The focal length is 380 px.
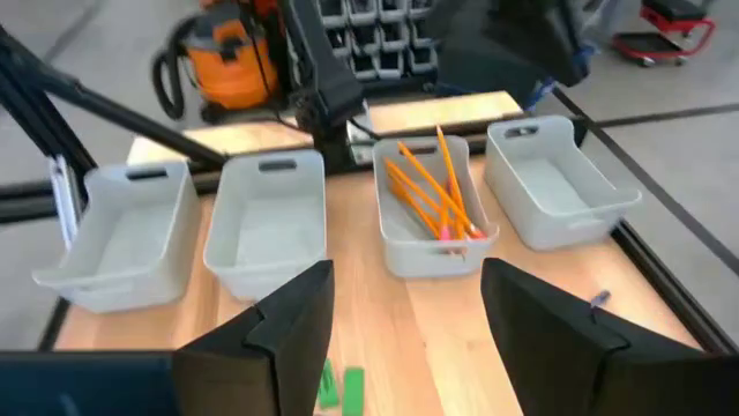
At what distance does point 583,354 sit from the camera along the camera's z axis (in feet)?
0.204

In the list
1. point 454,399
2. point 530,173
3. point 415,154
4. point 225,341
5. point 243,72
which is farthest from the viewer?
point 243,72

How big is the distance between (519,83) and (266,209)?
5.927ft

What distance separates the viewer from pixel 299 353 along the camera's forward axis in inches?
2.83

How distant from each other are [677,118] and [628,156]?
0.550 metres

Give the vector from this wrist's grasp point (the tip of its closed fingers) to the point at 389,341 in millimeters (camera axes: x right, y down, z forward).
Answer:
(10, 131, 316)

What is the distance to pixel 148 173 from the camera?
53.3 cm

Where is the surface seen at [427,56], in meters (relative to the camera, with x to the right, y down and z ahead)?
(0.334, -0.911, 2.201)

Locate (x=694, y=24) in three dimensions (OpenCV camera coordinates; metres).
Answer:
(2.144, -1.229, 2.455)

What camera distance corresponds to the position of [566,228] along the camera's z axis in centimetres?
46.8

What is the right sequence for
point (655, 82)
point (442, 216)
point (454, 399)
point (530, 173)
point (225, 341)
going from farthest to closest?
point (655, 82), point (530, 173), point (442, 216), point (454, 399), point (225, 341)

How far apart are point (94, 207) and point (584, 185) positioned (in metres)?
0.703

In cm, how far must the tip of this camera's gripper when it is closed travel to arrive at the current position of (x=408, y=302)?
36.3

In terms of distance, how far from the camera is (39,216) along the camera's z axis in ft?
1.828

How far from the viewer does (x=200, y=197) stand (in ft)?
1.932

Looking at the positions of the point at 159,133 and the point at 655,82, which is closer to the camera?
the point at 159,133

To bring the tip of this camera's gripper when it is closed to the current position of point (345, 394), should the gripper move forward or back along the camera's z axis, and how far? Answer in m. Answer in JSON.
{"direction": "forward", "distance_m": 0.273}

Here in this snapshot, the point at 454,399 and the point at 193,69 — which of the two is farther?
the point at 193,69

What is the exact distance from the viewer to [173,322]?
44.5 cm

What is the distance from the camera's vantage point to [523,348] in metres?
0.082

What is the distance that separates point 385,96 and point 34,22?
3.348 meters

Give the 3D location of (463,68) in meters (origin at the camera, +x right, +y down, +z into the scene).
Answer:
(0.510, -0.780, 2.054)

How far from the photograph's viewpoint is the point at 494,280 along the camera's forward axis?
96 millimetres

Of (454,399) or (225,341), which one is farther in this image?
(454,399)

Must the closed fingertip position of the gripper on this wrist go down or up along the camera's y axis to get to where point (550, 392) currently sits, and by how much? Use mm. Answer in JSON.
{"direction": "down", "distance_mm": 17}

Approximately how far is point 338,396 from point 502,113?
0.582 m

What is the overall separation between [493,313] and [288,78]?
7.698 feet
